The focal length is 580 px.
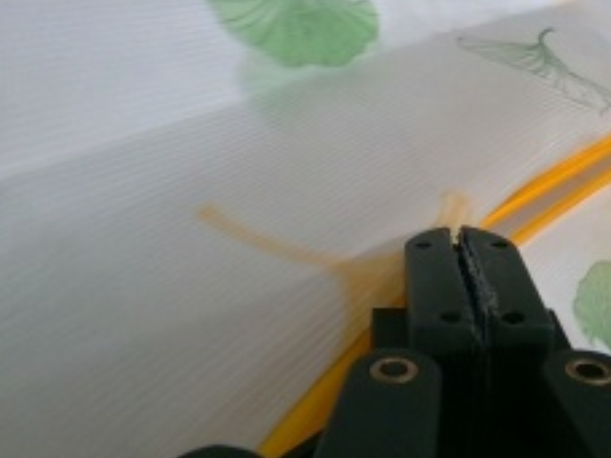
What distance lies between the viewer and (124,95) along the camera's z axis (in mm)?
101

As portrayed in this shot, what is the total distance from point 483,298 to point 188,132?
0.057 m

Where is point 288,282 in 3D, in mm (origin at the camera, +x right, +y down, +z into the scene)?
(-3, 9, 102)

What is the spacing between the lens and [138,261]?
3.66 inches

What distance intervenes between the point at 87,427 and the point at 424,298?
0.049 m

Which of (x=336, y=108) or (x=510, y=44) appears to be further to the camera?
(x=510, y=44)

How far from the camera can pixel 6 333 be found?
0.268 feet

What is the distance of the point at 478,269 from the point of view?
0.094 m

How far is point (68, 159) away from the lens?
9.5 centimetres

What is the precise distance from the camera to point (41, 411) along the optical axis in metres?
0.080

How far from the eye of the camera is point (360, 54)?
6.21 inches

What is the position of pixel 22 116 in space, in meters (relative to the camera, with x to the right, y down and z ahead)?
(-0.040, -0.016, 0.092)

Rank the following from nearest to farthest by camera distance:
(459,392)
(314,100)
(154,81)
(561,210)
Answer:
(459,392) < (154,81) < (314,100) < (561,210)

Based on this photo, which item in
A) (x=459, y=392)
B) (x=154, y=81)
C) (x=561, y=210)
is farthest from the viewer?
(x=561, y=210)

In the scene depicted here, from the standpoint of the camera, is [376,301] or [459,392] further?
[376,301]

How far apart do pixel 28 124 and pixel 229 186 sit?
31 mm

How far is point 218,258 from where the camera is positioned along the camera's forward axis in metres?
0.099

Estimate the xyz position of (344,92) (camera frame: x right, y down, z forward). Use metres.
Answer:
(0.010, -0.033, 0.144)

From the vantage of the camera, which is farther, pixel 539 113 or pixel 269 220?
pixel 539 113

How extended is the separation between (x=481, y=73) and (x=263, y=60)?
8.7cm

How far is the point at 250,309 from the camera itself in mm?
97
